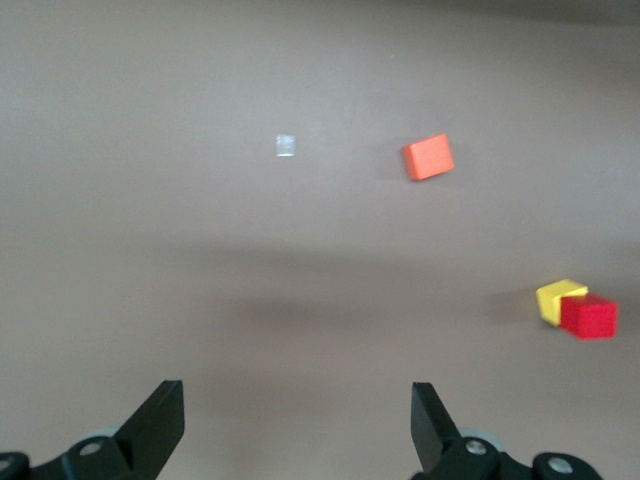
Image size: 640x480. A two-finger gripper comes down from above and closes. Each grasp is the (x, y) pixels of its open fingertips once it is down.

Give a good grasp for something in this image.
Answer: [[410, 181], [437, 132]]

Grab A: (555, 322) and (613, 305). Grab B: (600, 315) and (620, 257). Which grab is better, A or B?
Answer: A

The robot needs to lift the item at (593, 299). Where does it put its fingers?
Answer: [[568, 340], [602, 288]]

